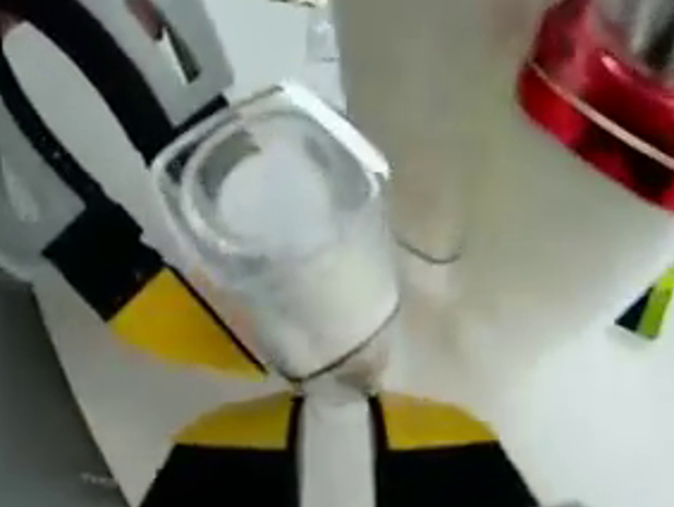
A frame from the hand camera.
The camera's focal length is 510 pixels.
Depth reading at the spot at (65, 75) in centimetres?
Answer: 26.7 cm
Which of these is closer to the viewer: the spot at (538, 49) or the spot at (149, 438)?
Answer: The spot at (538, 49)
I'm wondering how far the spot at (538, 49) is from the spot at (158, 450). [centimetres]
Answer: 17.0 cm
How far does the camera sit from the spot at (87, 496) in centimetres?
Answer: 17.0 cm
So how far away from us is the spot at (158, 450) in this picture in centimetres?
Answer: 16.4 cm
